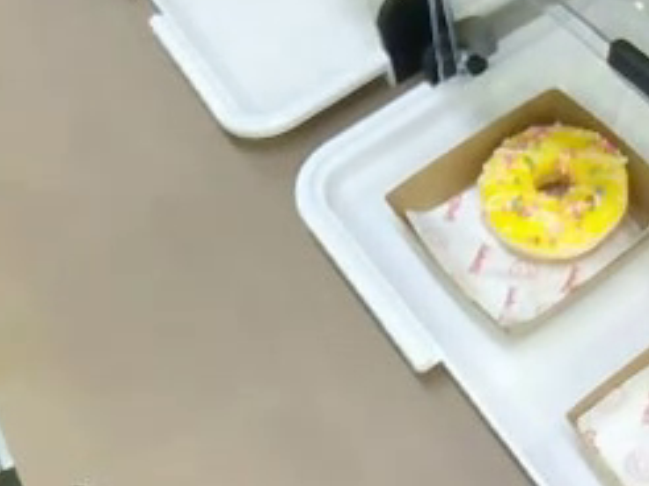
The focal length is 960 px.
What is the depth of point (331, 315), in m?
0.611
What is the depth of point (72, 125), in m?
0.759
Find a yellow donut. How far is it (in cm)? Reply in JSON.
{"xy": [552, 186], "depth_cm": 58.4}
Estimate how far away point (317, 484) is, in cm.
55.3
